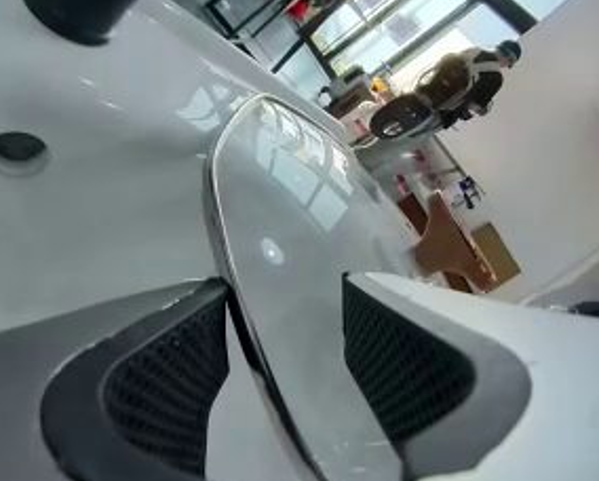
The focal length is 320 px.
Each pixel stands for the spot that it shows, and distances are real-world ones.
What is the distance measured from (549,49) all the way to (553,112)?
74.8cm

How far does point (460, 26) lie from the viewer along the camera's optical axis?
10.641 ft

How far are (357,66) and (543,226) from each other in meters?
2.56

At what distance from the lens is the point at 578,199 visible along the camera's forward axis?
2.65 metres

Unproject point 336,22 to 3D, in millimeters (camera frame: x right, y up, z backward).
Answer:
(614, 3277, -4042)

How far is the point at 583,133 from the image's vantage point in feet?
8.31

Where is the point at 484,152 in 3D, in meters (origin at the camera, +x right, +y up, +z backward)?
(1.974, 0.803, -3.048)

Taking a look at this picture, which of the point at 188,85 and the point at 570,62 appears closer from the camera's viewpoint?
the point at 188,85

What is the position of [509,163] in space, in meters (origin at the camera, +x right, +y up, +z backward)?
(2.189, 0.649, -2.940)

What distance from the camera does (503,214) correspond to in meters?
3.03

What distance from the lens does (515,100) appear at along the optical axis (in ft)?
9.24

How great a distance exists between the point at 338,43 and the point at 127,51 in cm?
487.8

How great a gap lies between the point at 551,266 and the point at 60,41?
380.8cm

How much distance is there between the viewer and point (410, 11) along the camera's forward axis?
352.3cm

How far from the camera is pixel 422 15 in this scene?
3443 millimetres

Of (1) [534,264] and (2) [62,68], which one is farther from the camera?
(1) [534,264]

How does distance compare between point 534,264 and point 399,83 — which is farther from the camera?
point 399,83

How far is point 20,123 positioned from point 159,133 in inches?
2.31

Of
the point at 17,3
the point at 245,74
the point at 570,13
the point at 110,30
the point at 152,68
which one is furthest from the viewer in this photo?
the point at 570,13

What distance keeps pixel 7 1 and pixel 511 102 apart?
12.749 feet

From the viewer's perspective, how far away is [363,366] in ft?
0.35

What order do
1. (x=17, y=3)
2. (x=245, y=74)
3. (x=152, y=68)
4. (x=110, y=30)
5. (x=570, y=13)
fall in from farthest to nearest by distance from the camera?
1. (x=570, y=13)
2. (x=245, y=74)
3. (x=152, y=68)
4. (x=110, y=30)
5. (x=17, y=3)

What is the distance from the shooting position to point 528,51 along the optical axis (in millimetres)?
2658
